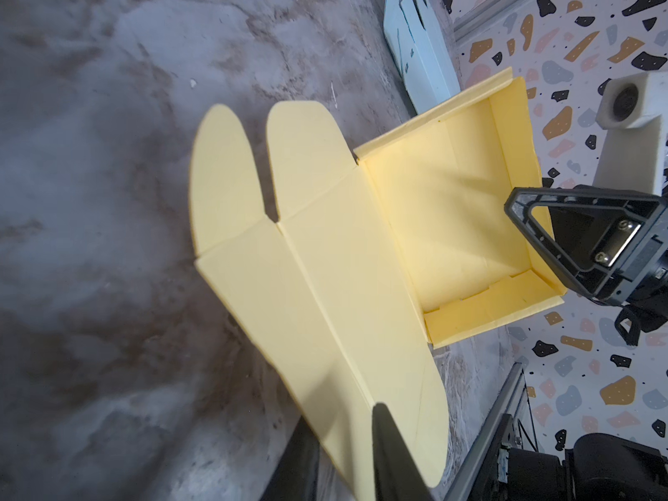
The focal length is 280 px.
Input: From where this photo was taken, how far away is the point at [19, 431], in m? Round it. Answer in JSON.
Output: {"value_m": 0.07}
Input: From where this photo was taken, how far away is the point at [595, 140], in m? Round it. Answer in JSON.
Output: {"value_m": 0.54}
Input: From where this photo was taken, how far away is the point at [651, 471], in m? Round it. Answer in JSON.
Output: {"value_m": 0.25}
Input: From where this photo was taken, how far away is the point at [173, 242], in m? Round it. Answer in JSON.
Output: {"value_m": 0.11}
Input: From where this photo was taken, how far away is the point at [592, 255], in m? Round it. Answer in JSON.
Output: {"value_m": 0.18}
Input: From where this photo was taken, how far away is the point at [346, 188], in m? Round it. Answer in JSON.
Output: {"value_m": 0.17}
